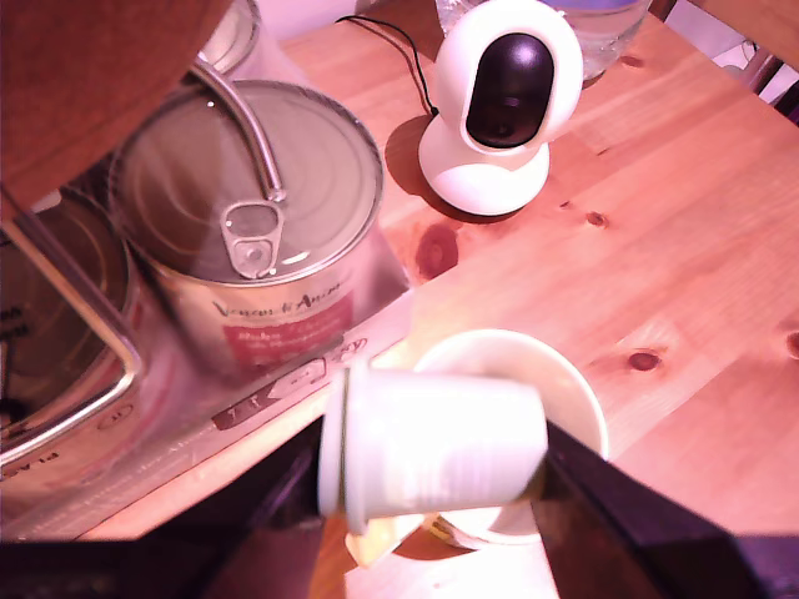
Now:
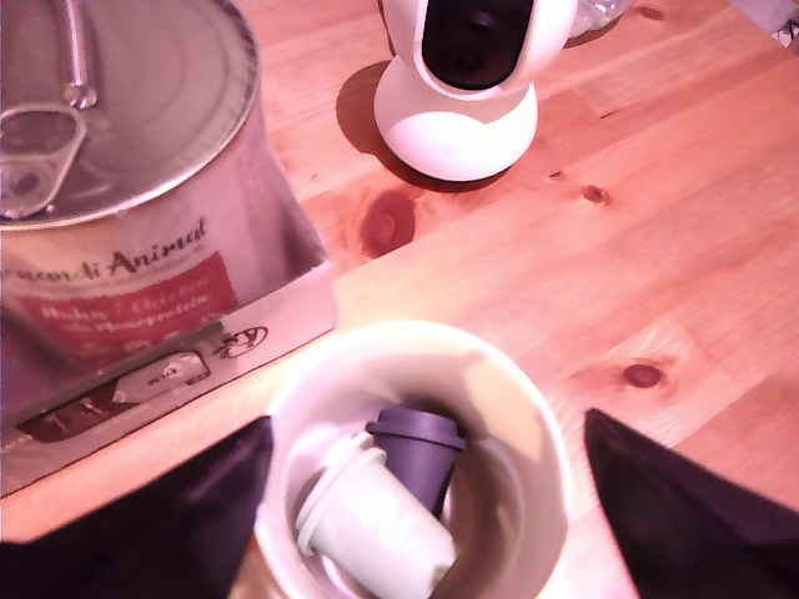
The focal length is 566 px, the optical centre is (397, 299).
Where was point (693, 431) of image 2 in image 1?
[684, 401]
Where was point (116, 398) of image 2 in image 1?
[270, 395]
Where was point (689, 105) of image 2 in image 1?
[668, 140]
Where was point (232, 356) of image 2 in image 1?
[342, 361]
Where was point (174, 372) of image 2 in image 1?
[307, 374]
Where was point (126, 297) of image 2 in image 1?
[298, 323]
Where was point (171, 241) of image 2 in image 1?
[334, 285]
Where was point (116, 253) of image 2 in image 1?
[305, 296]
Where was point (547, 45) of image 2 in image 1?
[562, 114]
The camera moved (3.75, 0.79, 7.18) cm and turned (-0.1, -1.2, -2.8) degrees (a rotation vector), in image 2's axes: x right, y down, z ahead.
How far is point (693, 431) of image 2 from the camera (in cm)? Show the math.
Same point in image 1: (684, 401)
Lens distortion: small
With the camera's turn undone = (684, 401) rotated by (0.1, 1.2, 2.8) degrees = (694, 415)
Shift in y = 415 - 431 = -16 px
Pixels from centre = 415 - 299 = 116 px
Depth = (focal length * move down - pixels from centre * move ahead) / shift = (566 * 0.79 - 116 * 7.18) / (-16) = (447.14 - 832.88) / (-16) = -385.74 / (-16) = 24.1 cm
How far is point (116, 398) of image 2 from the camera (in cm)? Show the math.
Same point in image 1: (270, 395)
Lens distortion: small
With the camera's turn undone = (270, 395) rotated by (0.1, 1.2, 2.8) degrees = (278, 388)
Shift in x = 278 - 116 = 162 px
Pixels from centre = 278 - 397 = -119 px
Depth = (focal length * move right - pixels from centre * move ahead) / shift = (566 * 3.75 - (-119) * 7.18) / 162 = (2122.5 - (-854.42)) / 162 = 2976.92 / 162 = 18.4 cm
